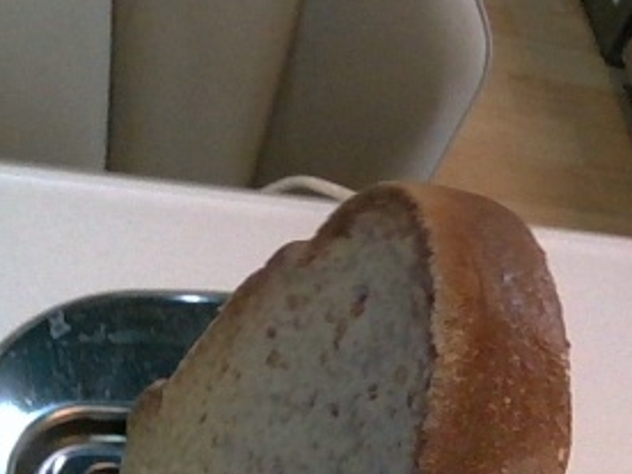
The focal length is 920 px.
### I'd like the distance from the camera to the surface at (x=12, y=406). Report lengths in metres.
0.216

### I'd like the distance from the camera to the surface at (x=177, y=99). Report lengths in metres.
0.739

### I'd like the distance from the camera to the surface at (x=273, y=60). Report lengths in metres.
0.727

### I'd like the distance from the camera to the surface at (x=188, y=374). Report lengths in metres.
0.179

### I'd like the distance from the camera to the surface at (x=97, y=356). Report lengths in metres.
0.227

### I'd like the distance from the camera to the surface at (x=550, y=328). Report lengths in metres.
0.103

